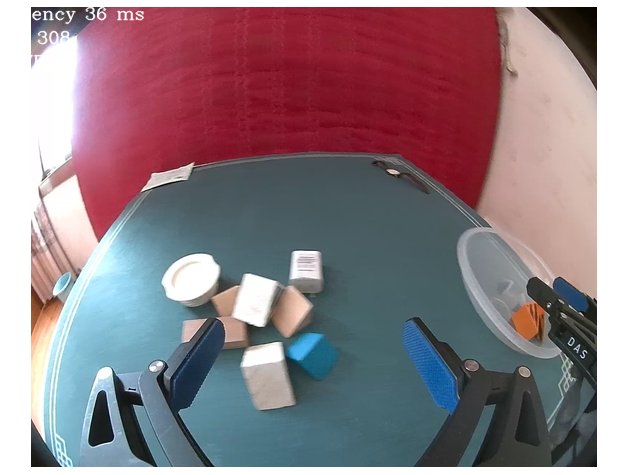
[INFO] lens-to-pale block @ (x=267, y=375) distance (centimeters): 13.4
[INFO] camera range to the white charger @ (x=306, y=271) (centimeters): 21.1
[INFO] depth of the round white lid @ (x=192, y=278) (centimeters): 20.0
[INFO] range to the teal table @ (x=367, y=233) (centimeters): 29.8
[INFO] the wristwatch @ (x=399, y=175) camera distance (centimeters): 46.3
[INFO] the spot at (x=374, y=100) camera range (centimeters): 50.4
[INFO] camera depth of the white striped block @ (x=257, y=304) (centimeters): 17.8
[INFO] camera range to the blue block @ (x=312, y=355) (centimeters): 15.4
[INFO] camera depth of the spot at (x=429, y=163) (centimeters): 65.1
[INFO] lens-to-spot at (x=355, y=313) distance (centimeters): 20.1
